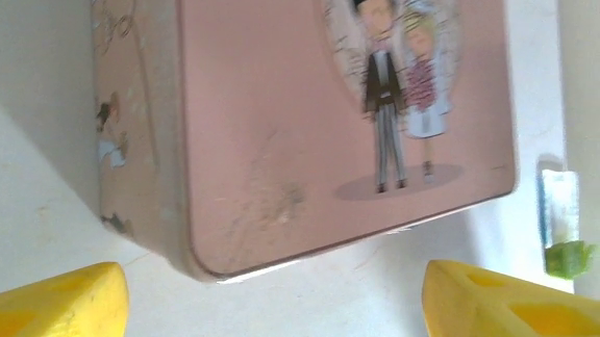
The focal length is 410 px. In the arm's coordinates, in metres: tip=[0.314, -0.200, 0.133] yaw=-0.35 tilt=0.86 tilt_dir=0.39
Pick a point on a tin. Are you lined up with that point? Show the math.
Tin: at (298, 69)
Going straight down, the gripper lands at: (195, 258)
Error right in the picture ~ 0.040 m
Error up in the picture ~ 0.062 m
Picture right, in the arm's axes = (cos(yaw), sin(yaw)) = (cos(-0.35), sin(-0.35)) = (0.939, -0.343)
Picture up, in the arm's axes = (-sin(yaw), cos(yaw)) = (0.343, 0.939)
Move = error right * picture right + error up * picture up = 0.040 * (0.939, -0.343) + 0.062 * (0.343, 0.939) = (0.059, 0.044) m
Target = tip + move = (0.314, -0.200) + (0.059, 0.044) = (0.373, -0.156) m
Distance to move = sqrt(0.059**2 + 0.044**2) = 0.074 m
Lined up (within 0.02 m)? 0.074 >= 0.02, so no
